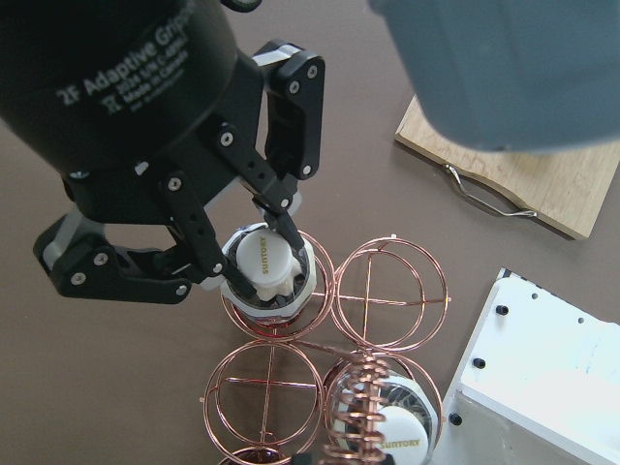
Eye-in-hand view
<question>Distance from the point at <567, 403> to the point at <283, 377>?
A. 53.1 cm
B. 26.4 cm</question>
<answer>B. 26.4 cm</answer>
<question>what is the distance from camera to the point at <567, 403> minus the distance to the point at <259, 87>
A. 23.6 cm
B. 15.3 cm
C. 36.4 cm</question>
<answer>A. 23.6 cm</answer>
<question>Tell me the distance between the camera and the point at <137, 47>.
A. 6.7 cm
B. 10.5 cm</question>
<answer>B. 10.5 cm</answer>
